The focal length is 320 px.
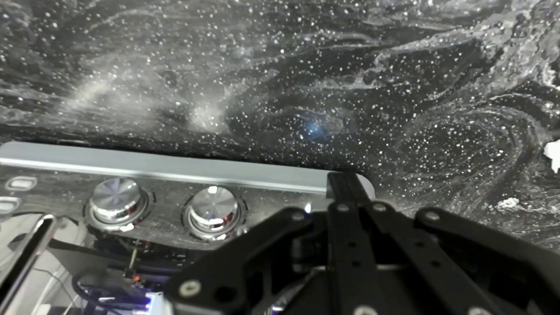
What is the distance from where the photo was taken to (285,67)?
19.0 centimetres

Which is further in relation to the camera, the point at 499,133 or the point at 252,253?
the point at 499,133

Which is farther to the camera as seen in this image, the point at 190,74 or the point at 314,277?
the point at 190,74

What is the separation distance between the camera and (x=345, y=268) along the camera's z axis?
8.6 cm

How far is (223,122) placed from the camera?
218 mm

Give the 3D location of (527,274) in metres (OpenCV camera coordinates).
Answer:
(0.072, 0.034, 0.095)

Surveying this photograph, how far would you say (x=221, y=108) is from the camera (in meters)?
0.210

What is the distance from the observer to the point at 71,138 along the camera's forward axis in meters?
0.233

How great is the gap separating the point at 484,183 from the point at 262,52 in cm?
19.3

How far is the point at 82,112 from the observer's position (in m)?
0.216

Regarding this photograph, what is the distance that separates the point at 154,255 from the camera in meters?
0.178

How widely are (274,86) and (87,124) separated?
5.26 inches

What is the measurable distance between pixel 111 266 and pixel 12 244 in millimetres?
52

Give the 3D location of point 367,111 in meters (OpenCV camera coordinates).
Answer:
(0.055, -0.030, 0.208)

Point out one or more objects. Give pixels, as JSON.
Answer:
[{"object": "small bluish-white light", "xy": [308, 207]}]

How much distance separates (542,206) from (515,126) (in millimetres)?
95

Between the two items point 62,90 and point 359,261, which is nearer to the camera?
point 359,261

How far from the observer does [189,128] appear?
22.1 cm
